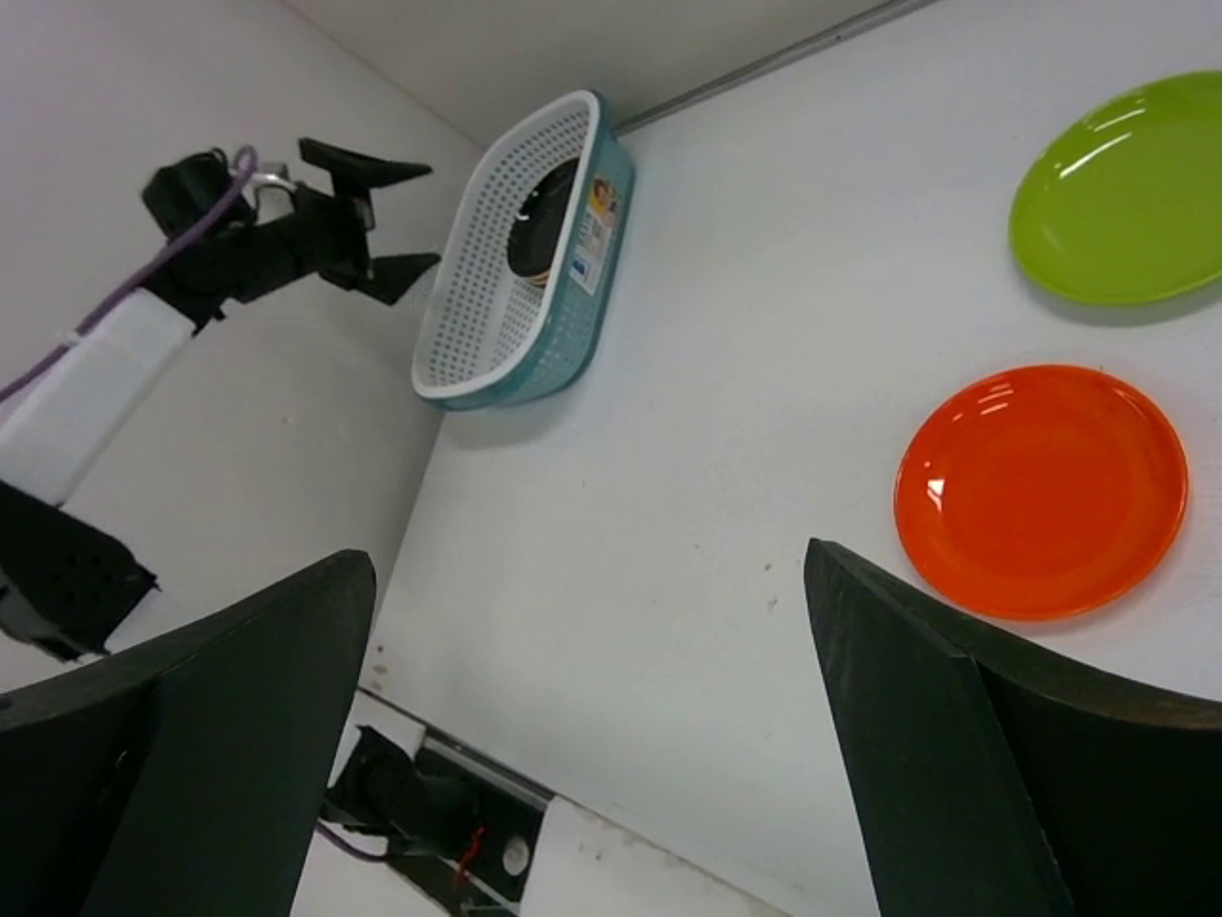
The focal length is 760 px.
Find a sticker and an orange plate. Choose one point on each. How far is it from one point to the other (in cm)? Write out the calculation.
Sticker: pixel (596, 234), depth ≈ 75.0 cm
Orange plate: pixel (1041, 486), depth ≈ 41.8 cm
Gap across the image ≈ 35.2 cm
Depth gap = 75.0 − 41.8 = 33.2 cm
Straight-line distance = √(gap across the image² + depth gap²) = √(35.2² + 33.2²) = 48.4 cm
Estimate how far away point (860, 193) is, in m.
0.592
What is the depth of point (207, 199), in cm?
60.4
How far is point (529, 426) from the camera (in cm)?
80.7
